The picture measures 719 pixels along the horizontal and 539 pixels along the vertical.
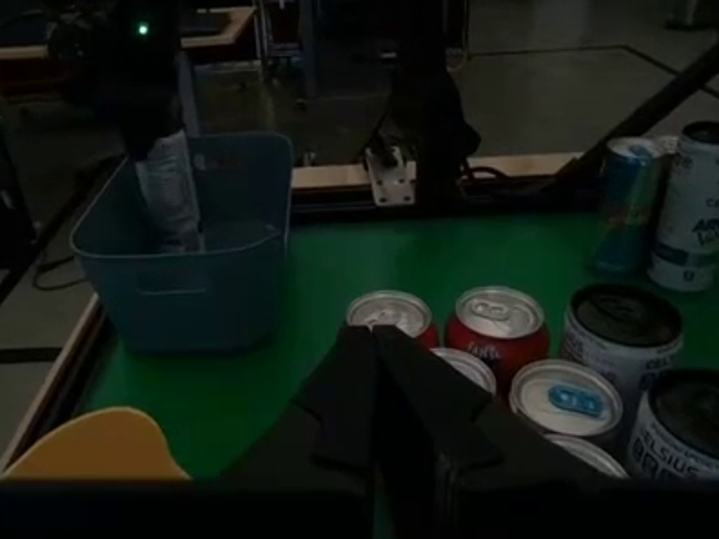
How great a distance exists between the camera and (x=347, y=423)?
0.069 m

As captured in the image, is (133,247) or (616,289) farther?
(133,247)

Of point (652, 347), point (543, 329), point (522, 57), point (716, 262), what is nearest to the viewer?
point (652, 347)

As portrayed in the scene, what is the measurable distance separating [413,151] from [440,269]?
0.184 metres

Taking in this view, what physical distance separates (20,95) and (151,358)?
3477mm

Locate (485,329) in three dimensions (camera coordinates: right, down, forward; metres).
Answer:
(0.076, 0.036, 0.367)

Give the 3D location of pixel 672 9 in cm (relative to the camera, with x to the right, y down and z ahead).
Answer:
(278.6, -232.3, 539.2)

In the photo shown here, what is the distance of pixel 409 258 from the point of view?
2.189 ft

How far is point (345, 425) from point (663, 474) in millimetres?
249

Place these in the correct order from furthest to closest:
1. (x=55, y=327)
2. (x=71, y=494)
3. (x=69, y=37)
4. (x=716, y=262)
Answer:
(x=55, y=327)
(x=716, y=262)
(x=69, y=37)
(x=71, y=494)

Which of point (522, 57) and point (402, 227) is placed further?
point (522, 57)

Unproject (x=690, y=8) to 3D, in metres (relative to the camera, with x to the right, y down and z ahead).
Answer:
(2.781, -2.207, 5.096)

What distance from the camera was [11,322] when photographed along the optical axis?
6.396ft

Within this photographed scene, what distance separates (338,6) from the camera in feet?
10.113

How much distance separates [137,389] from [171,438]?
0.070 metres

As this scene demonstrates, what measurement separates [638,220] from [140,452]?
0.496 m

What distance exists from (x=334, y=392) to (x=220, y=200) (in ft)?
2.149

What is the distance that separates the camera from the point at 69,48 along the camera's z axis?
1.575ft

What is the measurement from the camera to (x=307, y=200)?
2.561ft

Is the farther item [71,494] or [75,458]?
[75,458]

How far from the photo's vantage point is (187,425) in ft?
1.524

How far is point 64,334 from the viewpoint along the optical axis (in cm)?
188.5

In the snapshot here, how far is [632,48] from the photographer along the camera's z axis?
15.179 ft
